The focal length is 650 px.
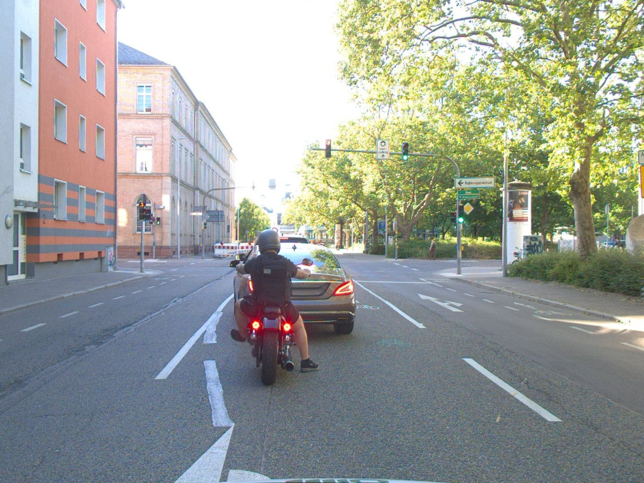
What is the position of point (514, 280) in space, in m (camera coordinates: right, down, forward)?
(7.15, 1.38, 24.41)

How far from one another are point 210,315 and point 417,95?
16.3m

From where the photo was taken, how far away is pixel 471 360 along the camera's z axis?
334 inches

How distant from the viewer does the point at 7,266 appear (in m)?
19.4

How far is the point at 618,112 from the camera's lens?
964 inches

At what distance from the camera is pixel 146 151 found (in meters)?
48.0

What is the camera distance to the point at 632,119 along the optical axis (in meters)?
21.3

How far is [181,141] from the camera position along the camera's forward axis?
5311 cm

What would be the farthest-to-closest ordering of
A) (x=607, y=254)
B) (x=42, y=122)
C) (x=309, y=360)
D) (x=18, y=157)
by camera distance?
(x=42, y=122) > (x=18, y=157) > (x=607, y=254) > (x=309, y=360)

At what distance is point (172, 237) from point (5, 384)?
4280 cm

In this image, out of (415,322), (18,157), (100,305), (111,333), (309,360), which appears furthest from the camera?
(18,157)

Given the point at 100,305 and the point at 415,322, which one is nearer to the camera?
the point at 415,322

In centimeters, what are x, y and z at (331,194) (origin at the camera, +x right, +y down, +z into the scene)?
(106, -537, 7829)

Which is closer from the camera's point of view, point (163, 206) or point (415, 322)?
point (415, 322)

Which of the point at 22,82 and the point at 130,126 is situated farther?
the point at 130,126

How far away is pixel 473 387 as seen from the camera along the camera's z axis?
6902 millimetres

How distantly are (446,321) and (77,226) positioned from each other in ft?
58.1

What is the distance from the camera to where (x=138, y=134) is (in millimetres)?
47604

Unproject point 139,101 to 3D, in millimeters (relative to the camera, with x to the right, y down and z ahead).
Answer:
(-13615, -9959, 47944)

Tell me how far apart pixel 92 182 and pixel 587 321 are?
20947 millimetres

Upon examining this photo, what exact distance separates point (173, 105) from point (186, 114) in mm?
6076

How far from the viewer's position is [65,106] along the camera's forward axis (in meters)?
24.0

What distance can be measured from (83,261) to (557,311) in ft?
62.7
